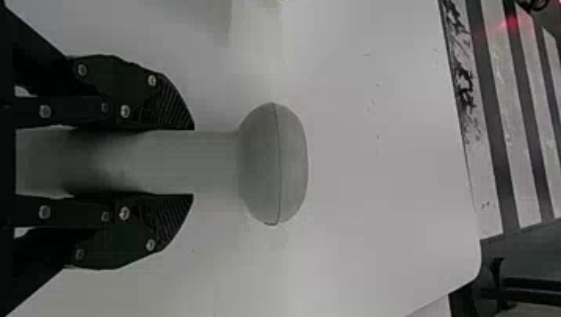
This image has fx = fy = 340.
The 3D distance between point (489, 58) and point (447, 30) comes to 0.70 meters.
In camera coordinates, point (447, 30) has a depth of 2.28 meters.
Looking through the camera, point (525, 314) is about 1.96 meters away.
From the lens, point (326, 16) is about 0.34 meters away.
